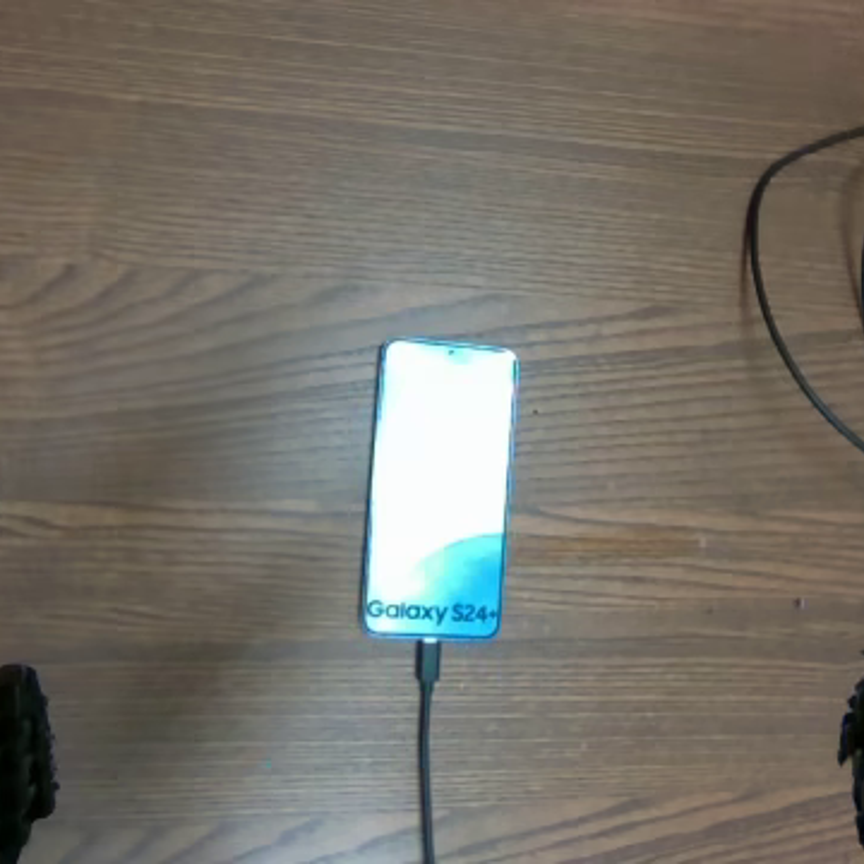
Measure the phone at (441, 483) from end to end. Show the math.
True size: about 15.6 cm
Endpoints: (430, 637), (451, 345)
Size in pixels = sqrt((451 - 430)^2 + (637 - 345)^2) = 293 px
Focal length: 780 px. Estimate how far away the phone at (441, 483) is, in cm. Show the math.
Distance from the camera = focal length * true size / size in pixels = 780 * 15.6 / 293 = 41.5 cm
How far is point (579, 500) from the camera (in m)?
0.442
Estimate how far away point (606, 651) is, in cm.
43.9
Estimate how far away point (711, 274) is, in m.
0.468
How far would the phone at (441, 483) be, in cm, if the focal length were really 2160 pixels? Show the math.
Distance from the camera = focal length * true size / size in pixels = 2160 * 15.6 / 293 = 115.0 cm
